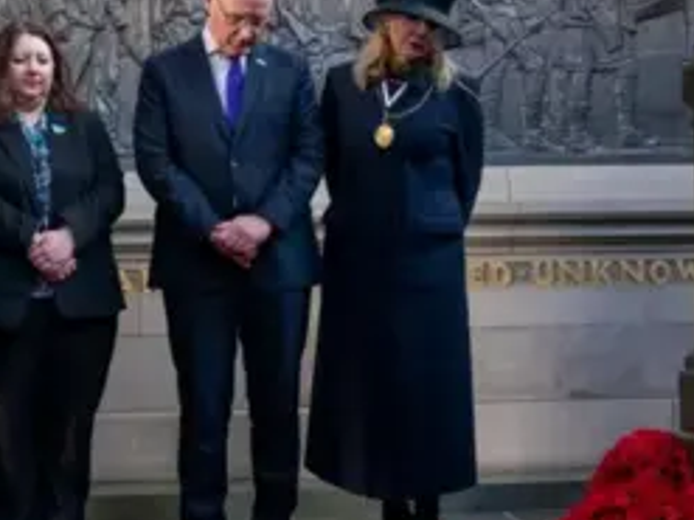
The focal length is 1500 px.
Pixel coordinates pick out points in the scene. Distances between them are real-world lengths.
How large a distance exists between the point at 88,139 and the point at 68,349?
2.13 ft

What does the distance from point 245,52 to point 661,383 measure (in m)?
2.56

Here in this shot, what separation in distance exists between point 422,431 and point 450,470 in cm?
14

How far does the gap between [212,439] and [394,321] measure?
25.0 inches

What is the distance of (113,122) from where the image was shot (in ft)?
20.0

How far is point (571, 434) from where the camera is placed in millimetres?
6084

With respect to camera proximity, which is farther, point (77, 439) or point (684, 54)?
point (684, 54)

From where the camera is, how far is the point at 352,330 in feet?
14.1

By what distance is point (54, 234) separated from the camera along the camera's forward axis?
429cm

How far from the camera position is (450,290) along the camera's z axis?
4.31 m

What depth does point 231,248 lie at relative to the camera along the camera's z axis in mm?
4262

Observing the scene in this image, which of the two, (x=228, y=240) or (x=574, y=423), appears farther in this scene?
(x=574, y=423)

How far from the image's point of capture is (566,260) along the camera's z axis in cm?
615

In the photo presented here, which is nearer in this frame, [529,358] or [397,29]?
[397,29]

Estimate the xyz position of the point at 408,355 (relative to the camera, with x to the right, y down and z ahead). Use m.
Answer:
(0.17, 0.27, 4.23)

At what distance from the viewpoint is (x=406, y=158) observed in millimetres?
4295

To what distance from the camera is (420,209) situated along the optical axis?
4280mm

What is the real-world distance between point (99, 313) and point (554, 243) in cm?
235

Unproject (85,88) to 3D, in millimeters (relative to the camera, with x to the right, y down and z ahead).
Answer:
(-1063, -698, 6057)

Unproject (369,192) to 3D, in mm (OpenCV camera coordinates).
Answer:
(63, -193, 4325)

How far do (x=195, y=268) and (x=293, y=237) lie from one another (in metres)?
0.30
